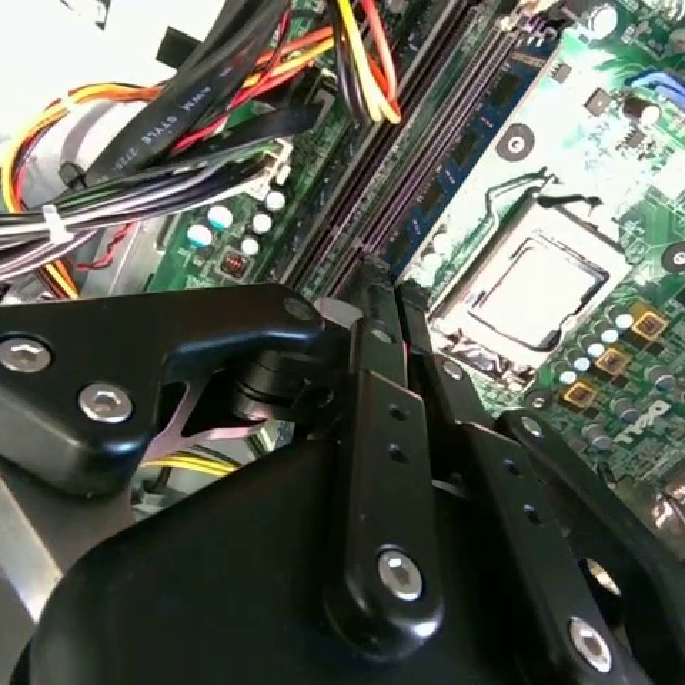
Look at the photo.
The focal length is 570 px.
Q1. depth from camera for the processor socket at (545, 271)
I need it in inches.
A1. ~7.6 in

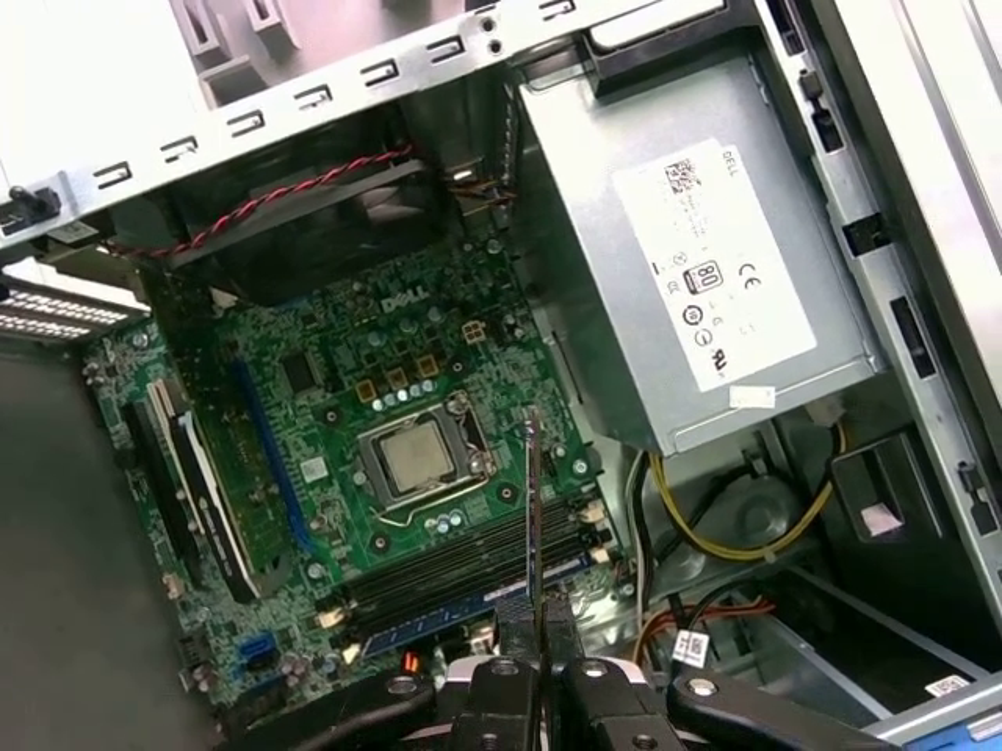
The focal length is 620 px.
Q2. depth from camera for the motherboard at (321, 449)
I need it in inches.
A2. ~13.5 in

